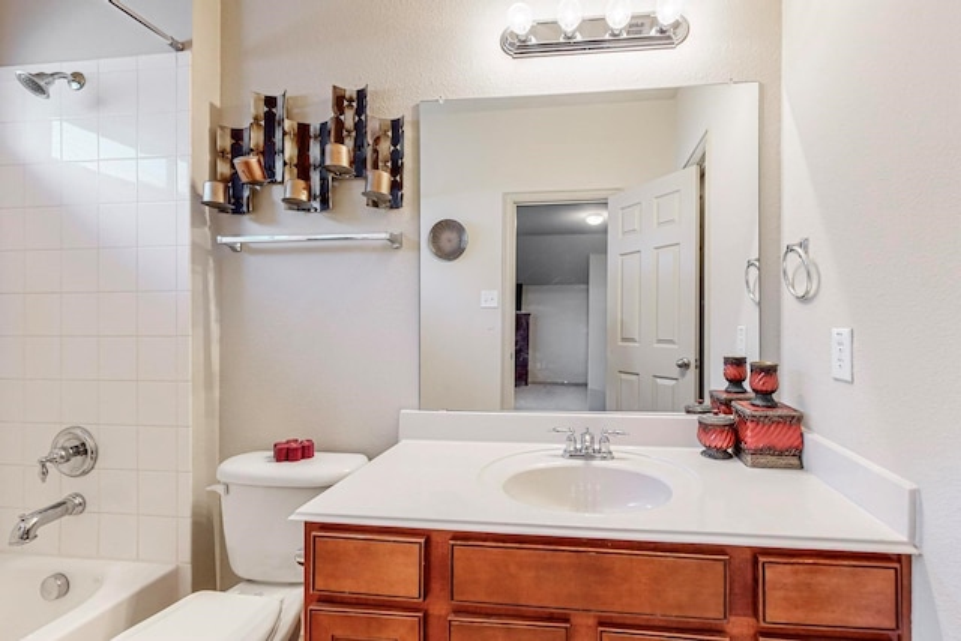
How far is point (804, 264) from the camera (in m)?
1.331
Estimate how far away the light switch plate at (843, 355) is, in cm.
111.2
